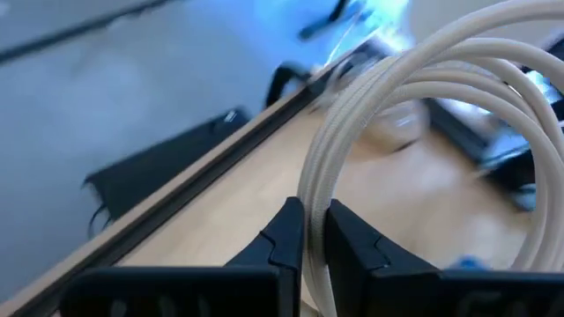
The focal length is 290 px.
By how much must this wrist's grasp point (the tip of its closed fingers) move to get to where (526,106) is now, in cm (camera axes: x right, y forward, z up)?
(10.0, 1.9, 4.4)

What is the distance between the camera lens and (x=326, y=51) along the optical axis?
1910 millimetres

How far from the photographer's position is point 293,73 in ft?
1.519

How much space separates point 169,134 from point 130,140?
162mm

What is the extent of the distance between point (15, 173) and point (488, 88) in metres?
1.442

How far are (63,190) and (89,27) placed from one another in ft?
3.003

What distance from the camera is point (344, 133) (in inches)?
3.82

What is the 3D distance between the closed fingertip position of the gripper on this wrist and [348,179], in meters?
0.340

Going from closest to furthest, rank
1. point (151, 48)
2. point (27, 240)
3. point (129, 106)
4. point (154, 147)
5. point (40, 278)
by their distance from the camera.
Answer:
point (40, 278) < point (154, 147) < point (27, 240) < point (129, 106) < point (151, 48)

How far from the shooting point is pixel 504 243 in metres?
0.467

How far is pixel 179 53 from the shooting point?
61.09 inches

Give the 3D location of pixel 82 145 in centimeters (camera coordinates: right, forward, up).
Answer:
(-83.8, 117.1, 6.4)

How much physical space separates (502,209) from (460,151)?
0.122 meters

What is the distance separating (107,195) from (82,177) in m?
0.615

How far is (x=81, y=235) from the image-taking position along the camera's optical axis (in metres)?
1.021

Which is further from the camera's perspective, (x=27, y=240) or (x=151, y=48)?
(x=151, y=48)

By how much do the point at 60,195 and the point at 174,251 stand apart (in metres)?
1.034

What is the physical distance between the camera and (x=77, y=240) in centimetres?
101.0

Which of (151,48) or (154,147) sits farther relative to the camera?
(151,48)

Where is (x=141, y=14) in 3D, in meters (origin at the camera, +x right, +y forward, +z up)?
(-0.816, 1.608, 0.836)

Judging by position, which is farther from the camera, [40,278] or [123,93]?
[123,93]

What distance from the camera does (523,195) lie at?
0.497 meters

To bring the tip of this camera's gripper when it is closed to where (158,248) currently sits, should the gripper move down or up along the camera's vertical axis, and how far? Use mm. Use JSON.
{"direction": "down", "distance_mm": 79}

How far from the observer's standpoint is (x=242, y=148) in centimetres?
39.8

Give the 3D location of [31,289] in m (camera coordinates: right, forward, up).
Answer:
(-0.235, 0.262, -0.119)

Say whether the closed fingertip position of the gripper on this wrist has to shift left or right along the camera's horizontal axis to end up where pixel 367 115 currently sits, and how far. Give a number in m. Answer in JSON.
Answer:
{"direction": "right", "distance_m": 0.018}

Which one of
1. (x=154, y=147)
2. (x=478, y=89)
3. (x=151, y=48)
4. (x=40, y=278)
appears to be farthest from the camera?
(x=151, y=48)
